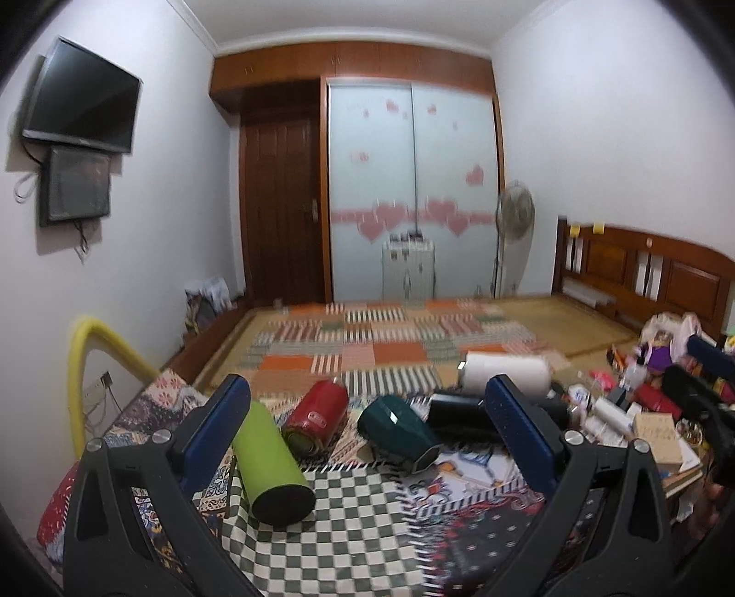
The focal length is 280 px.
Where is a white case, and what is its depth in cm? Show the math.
Location: (407, 260)
Edges: (382, 270), (434, 270)
Size in pixels = 434 − 382 = 52 px
True size ≈ 35.7 cm
Distance = focal length × true size / size in pixels = 280 × 35.7 / 52 = 192.2 cm
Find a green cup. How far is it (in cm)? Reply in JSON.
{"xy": [389, 424], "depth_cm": 28.8}
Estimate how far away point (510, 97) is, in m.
1.734
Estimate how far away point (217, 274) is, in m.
2.268
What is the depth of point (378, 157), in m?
2.056
